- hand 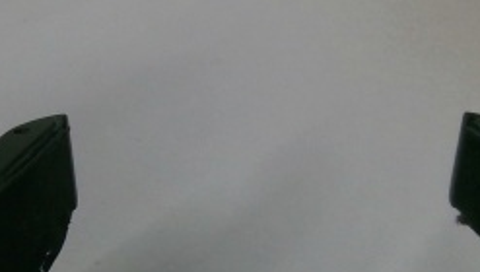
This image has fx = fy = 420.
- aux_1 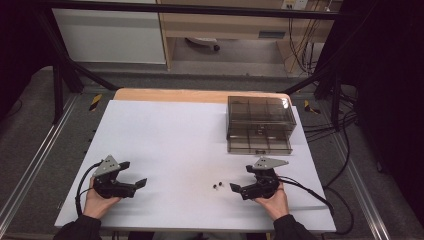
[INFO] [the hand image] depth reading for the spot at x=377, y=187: 15.4 centimetres
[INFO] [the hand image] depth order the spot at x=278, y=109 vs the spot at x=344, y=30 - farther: the spot at x=344, y=30
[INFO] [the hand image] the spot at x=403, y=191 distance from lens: 15.5 centimetres
